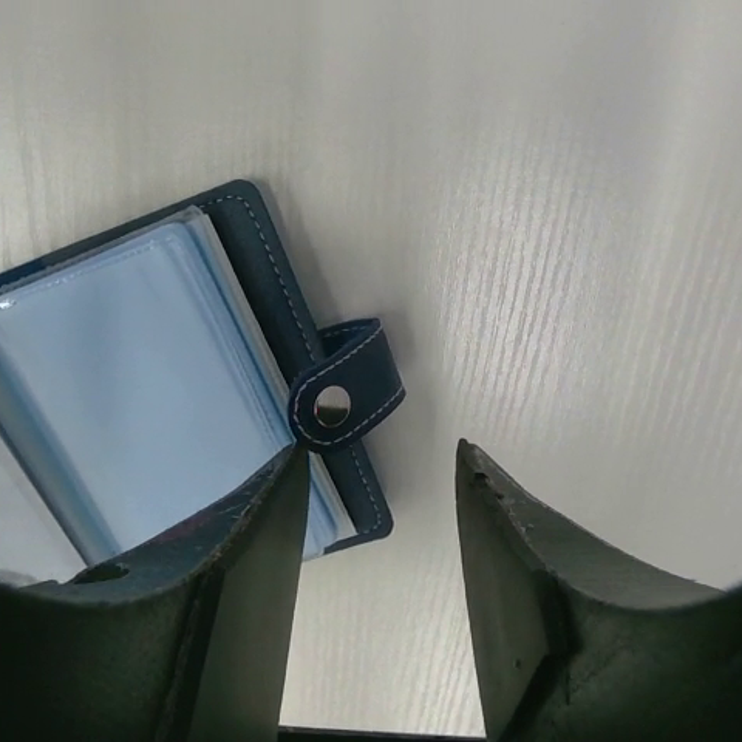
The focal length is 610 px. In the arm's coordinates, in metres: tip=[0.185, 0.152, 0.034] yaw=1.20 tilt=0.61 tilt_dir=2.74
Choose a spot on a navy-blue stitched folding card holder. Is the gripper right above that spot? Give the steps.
Navy-blue stitched folding card holder: pixel (144, 362)
Where the gripper would land: (381, 424)
Error right in the picture ≈ -0.058 m
Error up in the picture ≈ 0.022 m
Picture right, in the arm's axes = (cos(yaw), sin(yaw)) = (cos(1.20), sin(1.20)) = (0.362, 0.932)
Picture up, in the arm's axes = (-sin(yaw), cos(yaw)) = (-0.932, 0.362)
Move = error right × picture right + error up × picture up = -0.058 × (0.362, 0.932) + 0.022 × (-0.932, 0.362) = (-0.042, -0.046) m
New position = tip + move = (0.185, 0.152) + (-0.042, -0.046) = (0.143, 0.106) m
Distance to move = √((-0.042)² + (-0.046)²) = 0.062 m
Lined up (within 0.02 m)? 0.062 ≥ 0.02, so no
